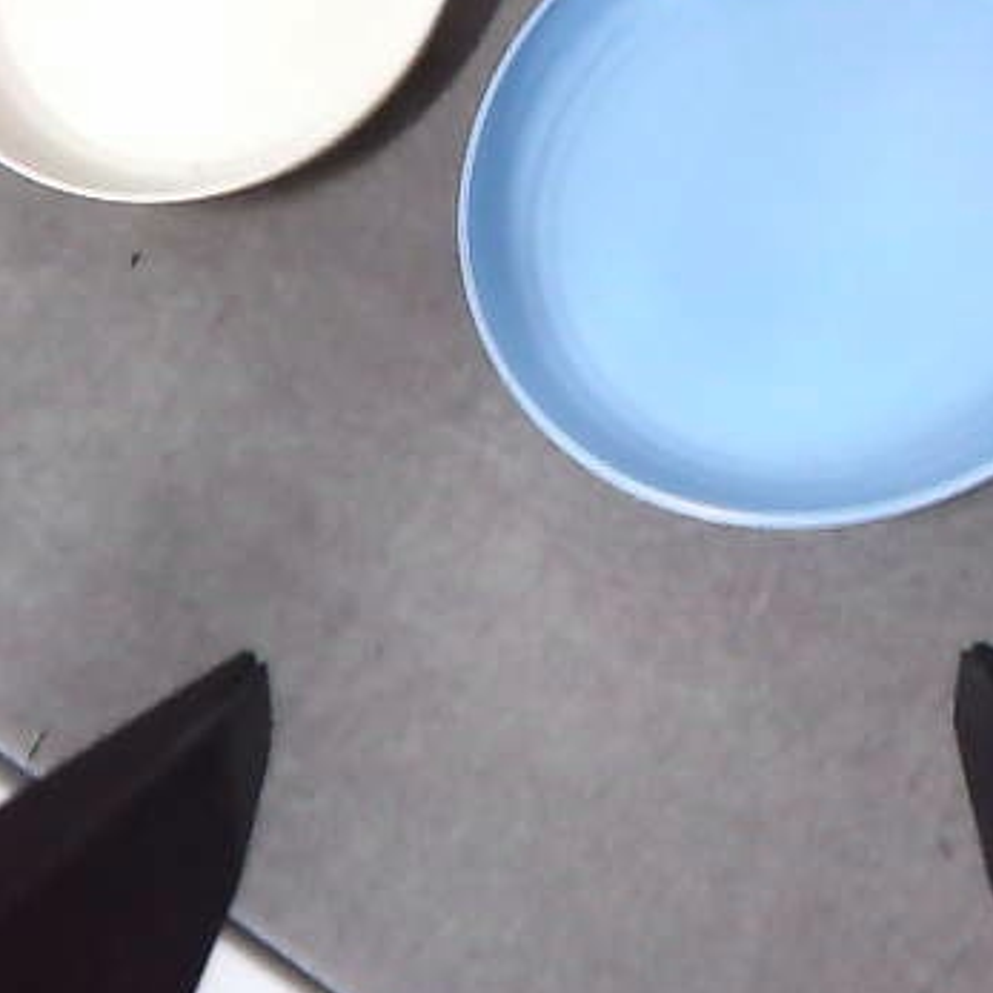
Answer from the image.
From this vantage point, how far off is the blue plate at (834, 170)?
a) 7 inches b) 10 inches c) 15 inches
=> c)
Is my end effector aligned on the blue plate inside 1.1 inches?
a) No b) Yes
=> a)
